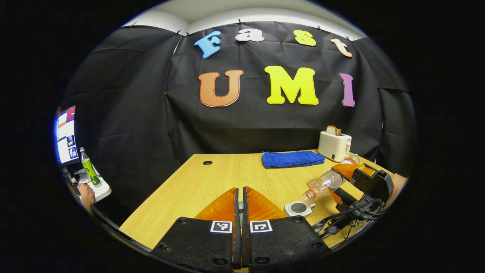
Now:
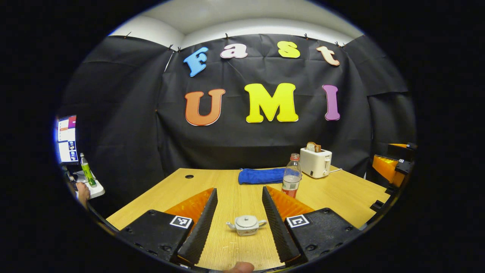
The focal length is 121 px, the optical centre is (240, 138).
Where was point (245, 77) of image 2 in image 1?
[264, 59]
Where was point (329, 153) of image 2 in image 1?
[349, 137]
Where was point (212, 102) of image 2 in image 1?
[229, 83]
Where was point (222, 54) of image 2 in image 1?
[237, 37]
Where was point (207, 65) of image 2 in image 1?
[222, 47]
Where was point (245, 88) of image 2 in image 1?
[265, 69]
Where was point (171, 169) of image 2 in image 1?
[183, 156]
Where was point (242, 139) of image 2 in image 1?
[263, 121]
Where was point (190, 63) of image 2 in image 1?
[202, 45]
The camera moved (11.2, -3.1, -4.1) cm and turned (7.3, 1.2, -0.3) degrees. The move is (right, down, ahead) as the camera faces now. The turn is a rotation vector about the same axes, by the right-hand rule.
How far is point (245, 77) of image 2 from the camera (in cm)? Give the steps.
Same point in image 1: (264, 59)
Lens distortion: too large to triangulate
Depth by eye ≈ 75.5 cm
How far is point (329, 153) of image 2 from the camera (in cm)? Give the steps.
Same point in image 1: (349, 137)
Lens distortion: too large to triangulate
Depth by eye ≈ 50.8 cm
